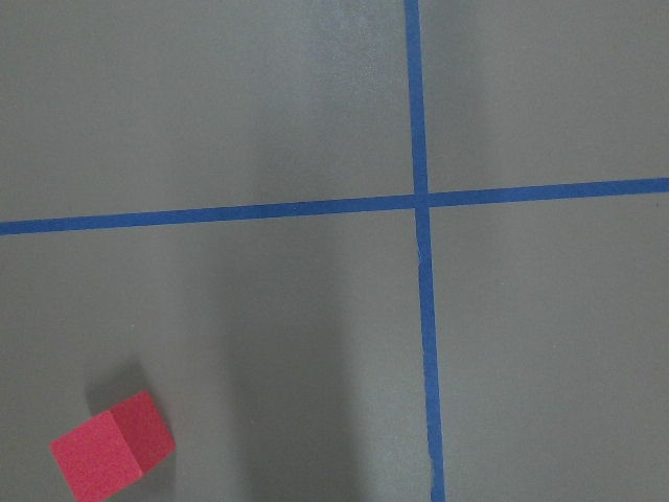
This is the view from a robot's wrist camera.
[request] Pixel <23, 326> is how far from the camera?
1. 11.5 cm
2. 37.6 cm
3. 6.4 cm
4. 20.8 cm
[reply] 2.
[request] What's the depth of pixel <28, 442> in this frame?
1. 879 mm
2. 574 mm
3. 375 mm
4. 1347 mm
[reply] 3.
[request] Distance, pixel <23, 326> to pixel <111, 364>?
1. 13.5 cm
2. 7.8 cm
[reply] 2.
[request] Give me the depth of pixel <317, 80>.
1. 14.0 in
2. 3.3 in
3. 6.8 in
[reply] 1.
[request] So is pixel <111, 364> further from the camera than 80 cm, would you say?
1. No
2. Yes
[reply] 1.
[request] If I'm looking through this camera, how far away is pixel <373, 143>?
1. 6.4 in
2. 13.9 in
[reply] 2.
